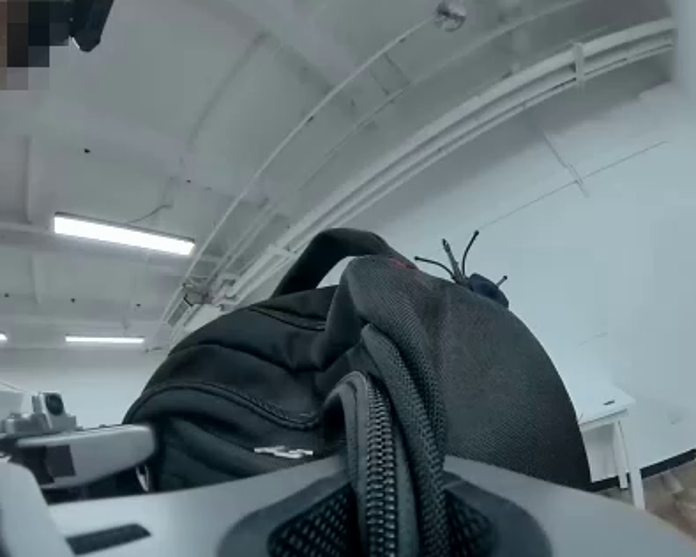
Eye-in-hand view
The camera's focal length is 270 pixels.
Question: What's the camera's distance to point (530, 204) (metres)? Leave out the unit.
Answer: 1.68

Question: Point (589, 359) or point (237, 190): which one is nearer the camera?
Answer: point (589, 359)

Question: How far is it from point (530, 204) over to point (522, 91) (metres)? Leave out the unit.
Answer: 0.80

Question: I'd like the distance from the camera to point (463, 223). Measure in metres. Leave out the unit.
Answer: 2.01

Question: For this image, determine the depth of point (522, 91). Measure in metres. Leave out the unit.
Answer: 1.43

